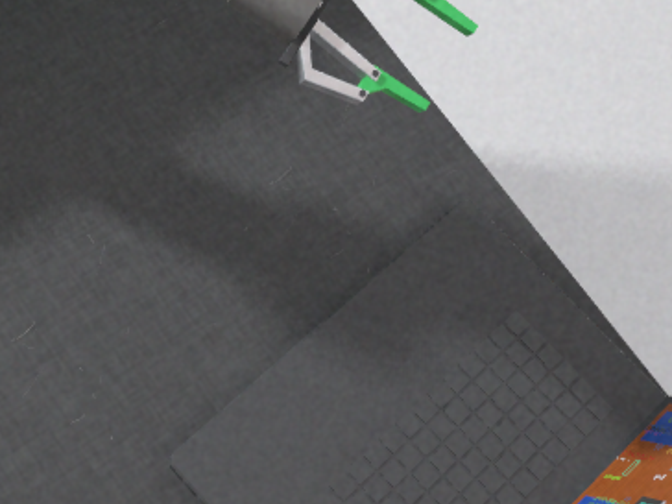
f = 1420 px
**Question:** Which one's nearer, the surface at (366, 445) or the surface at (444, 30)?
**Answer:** the surface at (366, 445)

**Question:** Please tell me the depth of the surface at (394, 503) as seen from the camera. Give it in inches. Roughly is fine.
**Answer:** 45 inches

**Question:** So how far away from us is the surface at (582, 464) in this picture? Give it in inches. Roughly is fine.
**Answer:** 47 inches

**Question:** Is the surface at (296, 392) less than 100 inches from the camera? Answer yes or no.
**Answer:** yes

